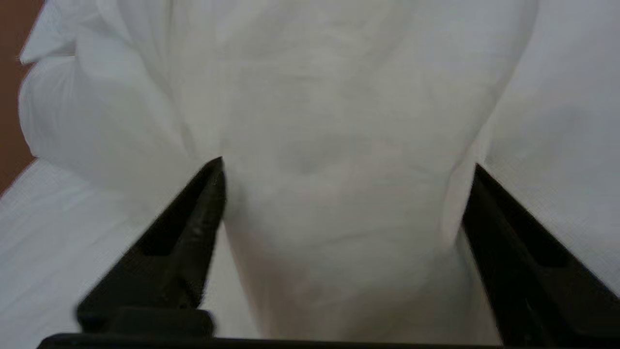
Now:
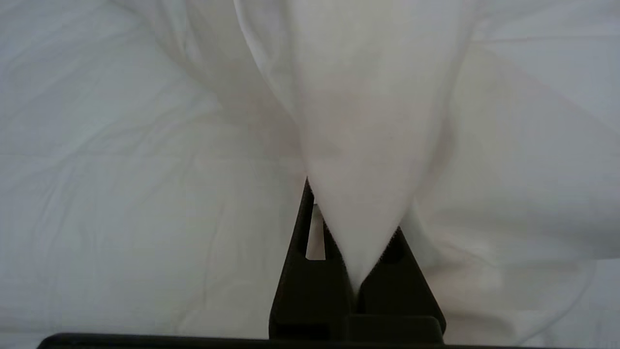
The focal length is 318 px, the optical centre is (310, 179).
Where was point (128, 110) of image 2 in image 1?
out of view
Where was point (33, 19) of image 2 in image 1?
[28, 274]
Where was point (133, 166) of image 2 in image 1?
out of view
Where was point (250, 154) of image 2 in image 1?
out of view
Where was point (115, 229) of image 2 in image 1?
out of view
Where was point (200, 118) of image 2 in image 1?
out of view
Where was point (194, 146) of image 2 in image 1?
out of view
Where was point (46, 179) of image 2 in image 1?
out of view
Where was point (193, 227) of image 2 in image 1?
out of view
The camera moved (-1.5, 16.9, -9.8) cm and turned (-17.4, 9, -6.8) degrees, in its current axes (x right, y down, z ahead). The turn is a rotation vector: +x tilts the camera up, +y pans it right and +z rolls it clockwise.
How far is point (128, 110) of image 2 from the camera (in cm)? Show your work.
Match in image 1: out of view, so can't triangulate
Depth by eye ≈ 31.1 cm
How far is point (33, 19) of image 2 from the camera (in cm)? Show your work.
Match in image 1: (28, 274)
Lens distortion: small
With the camera's turn undone = (28, 274) rotated by (17.4, -9, 6.8) degrees = (-70, 141)
Shift in y = 141 − 19 = 122 px
Pixels from centre = 141 − 179 = -38 px
Depth = (focal length × move down − pixels from centre × move ahead) / shift = (318 × 16.9 − (-38) × (-9.8)) / 122 = (5374.2 − 372.4) / 122 = 5001.8 / 122 = 41.0 cm
